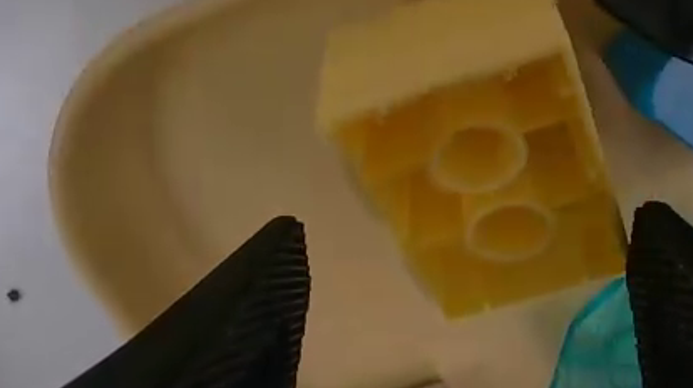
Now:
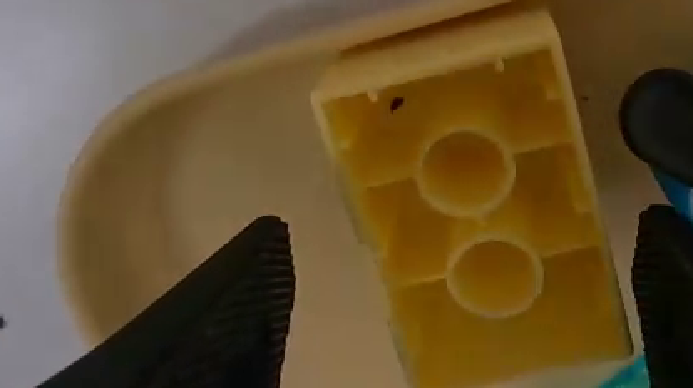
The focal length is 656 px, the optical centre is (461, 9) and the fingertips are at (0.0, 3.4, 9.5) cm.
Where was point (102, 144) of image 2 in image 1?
[86, 95]
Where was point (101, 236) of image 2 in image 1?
[96, 192]
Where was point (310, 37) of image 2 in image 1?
out of view
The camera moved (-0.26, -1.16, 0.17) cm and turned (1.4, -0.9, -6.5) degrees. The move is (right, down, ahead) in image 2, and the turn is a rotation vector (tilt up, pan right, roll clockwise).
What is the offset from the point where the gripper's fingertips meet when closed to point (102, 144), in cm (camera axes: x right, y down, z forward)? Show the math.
Match in image 1: (86, 95)
Lens distortion: small
With the camera's turn undone = (86, 95) rotated by (-1.4, 0.9, 6.5) degrees = (90, 68)
Shift in y = 68 - 144 = -76 px
Pixels from centre = 68 - 9 = 59 px
Depth = (focal length * move down - pixels from centre * move ahead) / shift = (656 * (-1.16) - 59 * 0.17) / (-76) = (-760.96 - 10.03) / (-76) = -770.99 / (-76) = 10.1 cm
Right of the camera = (x - centre x) * depth / focal length = (102 - 461) * 10.1 / 656 = -5.5 cm
Down from the camera = (y - centre y) * depth / focal length = (144 - 9) * 10.1 / 656 = 2.1 cm
From the fingertips = (right, down, depth) - fingertips = (-5.5, 2.1, 10.1) - (0.0, 3.4, 9.5) = (-5.5, -1.3, 0.6) cm
Between the fingers? no
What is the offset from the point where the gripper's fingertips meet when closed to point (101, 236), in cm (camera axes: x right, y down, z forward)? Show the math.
Match in image 1: (96, 192)
Lens distortion: small
With the camera's turn undone = (96, 192) rotated by (-1.4, 0.9, 6.5) degrees = (88, 166)
Shift in y = 166 - 236 = -70 px
Pixels from centre = 166 - 9 = 157 px
Depth = (focal length * move down - pixels from centre * move ahead) / shift = (656 * (-1.16) - 157 * 0.17) / (-70) = (-760.96 - 26.69) / (-70) = -787.65 / (-70) = 11.3 cm
Right of the camera = (x - centre x) * depth / focal length = (101 - 461) * 11.3 / 656 = -6.2 cm
Down from the camera = (y - centre y) * depth / focal length = (236 - 9) * 11.3 / 656 = 3.9 cm
From the fingertips = (right, down, depth) - fingertips = (-6.2, 3.9, 11.3) - (0.0, 3.4, 9.5) = (-6.2, 0.5, 1.8) cm
Between the fingers? no
